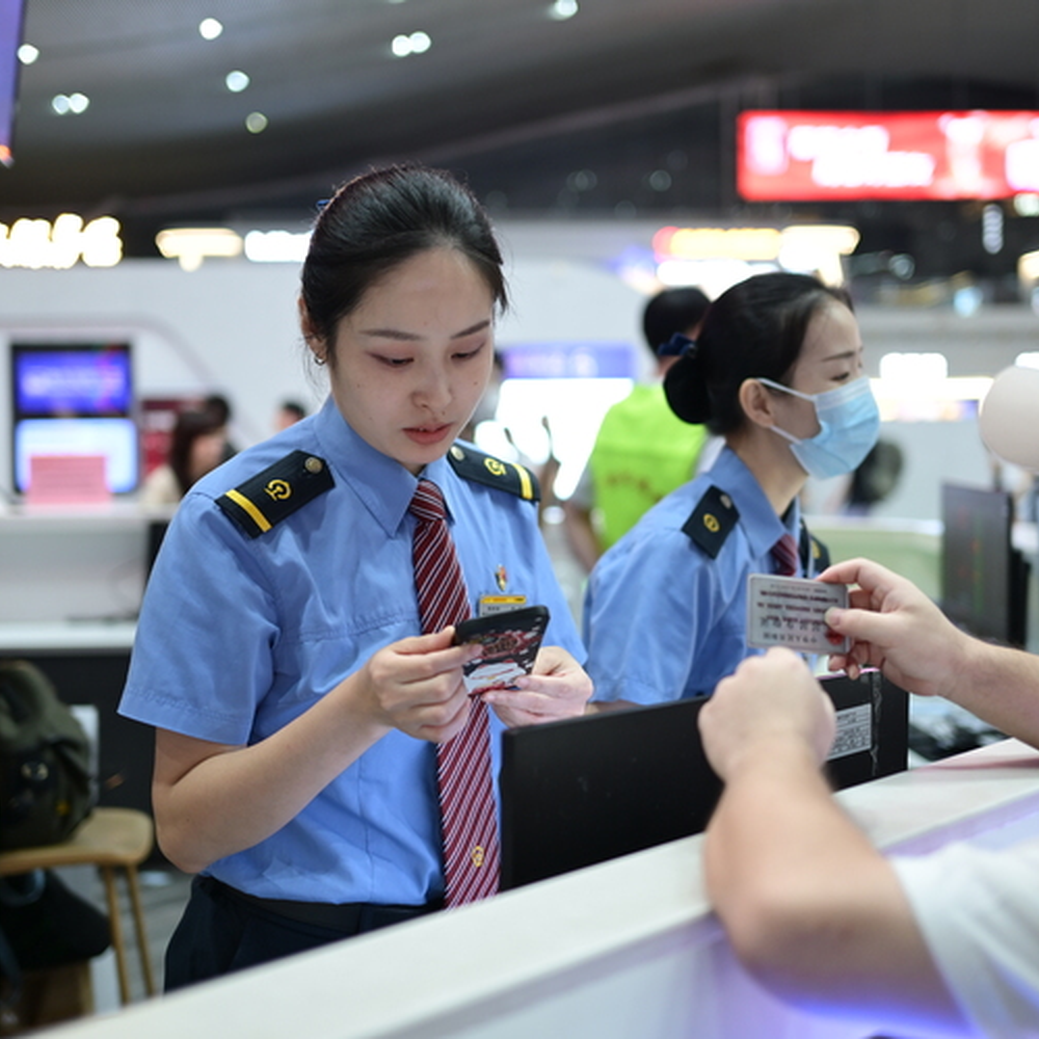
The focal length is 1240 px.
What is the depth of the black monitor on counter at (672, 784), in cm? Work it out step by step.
Opposite edges: (500, 814), (910, 696)
True size ~ 37.5 cm
Apparent size = sqrt((910 - 500)**2 + (814 - 696)**2) = 427 px
Distance = focal length * true size / apparent size = 1240 * 37.5 / 427 = 108.9 cm
